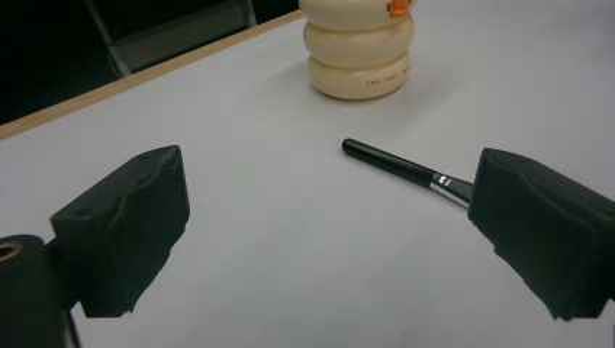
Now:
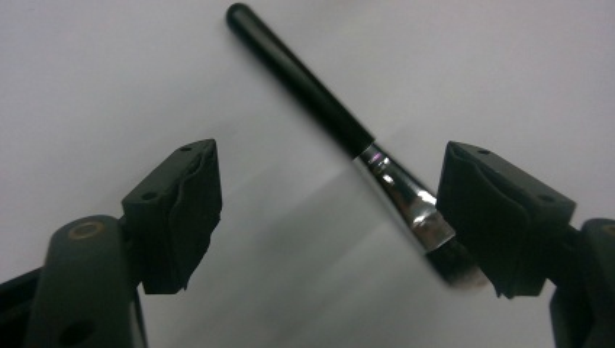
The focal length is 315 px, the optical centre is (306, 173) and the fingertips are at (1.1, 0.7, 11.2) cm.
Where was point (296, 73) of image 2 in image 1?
[387, 157]
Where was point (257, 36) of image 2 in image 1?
[361, 148]
